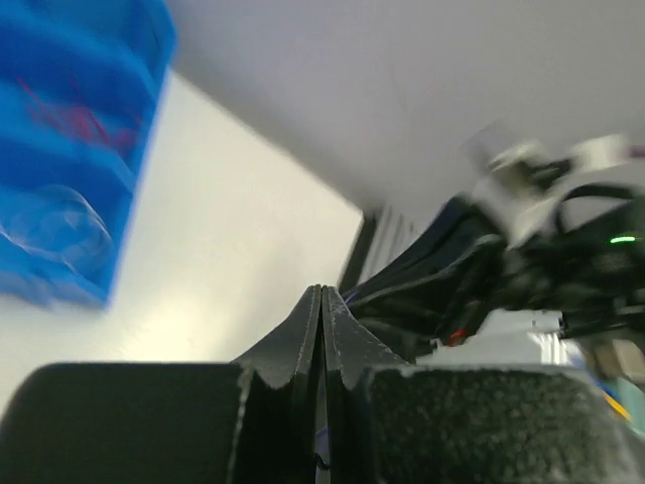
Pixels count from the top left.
Q1. I need the actual distance from the surface at <522, 237> to the surface at <405, 245>, not the on-screen one. Answer in a sentence.
A1. Measured point to point, the surface at <522, 237> and the surface at <405, 245> are 551 millimetres apart.

Q2. I need the actual distance from the surface at <126, 257> to the surface at <498, 265>, not the on-screen one. Answer in a sentence.
A2. Measured point to point, the surface at <126, 257> and the surface at <498, 265> are 463 millimetres apart.

Q3. I need the actual distance from the surface at <421, 266> to the surface at <220, 266>, not the on-screen one. Answer in a sentence.
A3. Measured point to point, the surface at <421, 266> and the surface at <220, 266> are 372 millimetres apart.

Q4. Please report the distance between the lens and the surface at <126, 257>. Answer in a sentence.
A4. In this image, the depth of the surface at <126, 257> is roughly 529 millimetres.

Q5. The surface at <405, 245> closer than 1000 millimetres to the lens?
A5. yes

